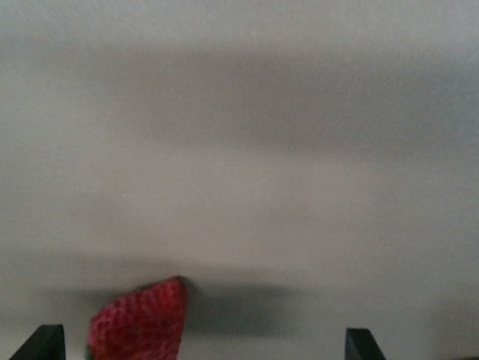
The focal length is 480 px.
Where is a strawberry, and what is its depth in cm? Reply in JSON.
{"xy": [135, 332], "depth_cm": 14.5}
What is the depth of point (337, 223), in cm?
15.7
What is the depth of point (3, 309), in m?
0.165
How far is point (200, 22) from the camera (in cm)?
13.7
